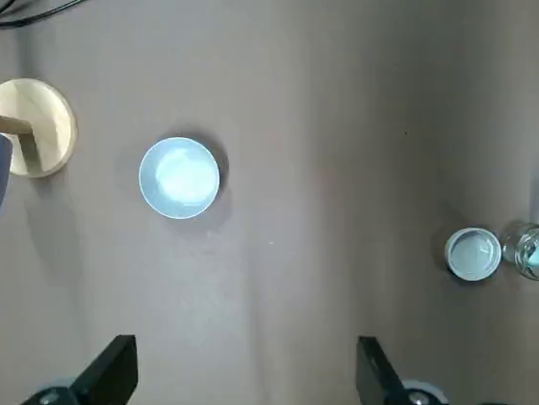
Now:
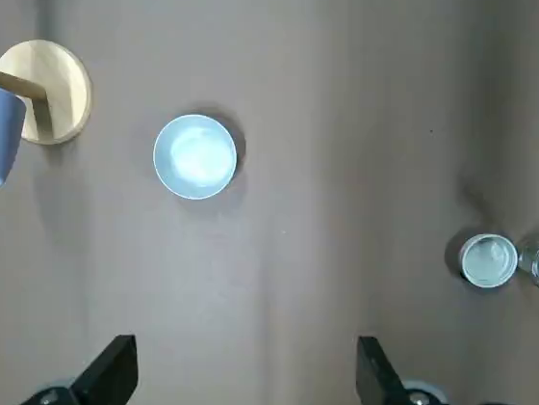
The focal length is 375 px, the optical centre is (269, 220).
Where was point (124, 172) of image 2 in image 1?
[113, 197]
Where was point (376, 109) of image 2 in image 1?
[350, 117]
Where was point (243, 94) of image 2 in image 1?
[221, 113]
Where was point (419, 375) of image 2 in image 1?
[418, 375]
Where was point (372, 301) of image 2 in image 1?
[364, 303]
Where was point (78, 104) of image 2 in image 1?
[63, 137]
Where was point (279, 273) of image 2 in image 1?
[271, 283]
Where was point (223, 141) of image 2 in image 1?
[206, 160]
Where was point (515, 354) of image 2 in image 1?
[509, 343]
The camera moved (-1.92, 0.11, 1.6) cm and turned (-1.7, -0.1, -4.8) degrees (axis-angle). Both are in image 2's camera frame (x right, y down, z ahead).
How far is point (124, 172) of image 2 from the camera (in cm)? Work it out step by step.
Match in image 1: (113, 197)
Lens distortion: small
Without the rotation = (113, 197) rotated by (1.7, 0.1, 4.8) degrees = (116, 173)
Parallax in x = 116 - 124 = -8 px, too small to triangulate
Depth ≈ 58.2 cm
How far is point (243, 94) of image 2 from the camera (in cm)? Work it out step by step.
Match in image 1: (221, 113)
Lens distortion: small
Without the rotation = (221, 113) rotated by (1.7, 0.1, 4.8) degrees = (231, 97)
Parallax in x = 231 - 243 = -12 px
Pixels from centre = 231 - 269 = -38 px
Depth = (focal length × move right - pixels from centre × move ahead) / parallax = (375 × (-1.92) - (-38) × 1.6) / (-12) = (-720 - (-60.8)) / (-12) = -659.2 / (-12) = 54.9 cm
